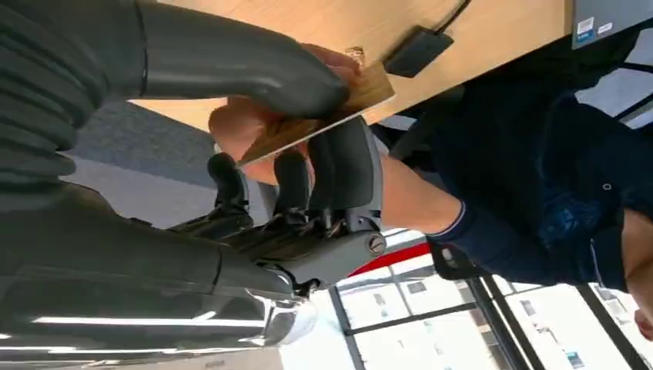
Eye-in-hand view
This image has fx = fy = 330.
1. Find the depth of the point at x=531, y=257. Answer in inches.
I'd estimate 20.3 in.
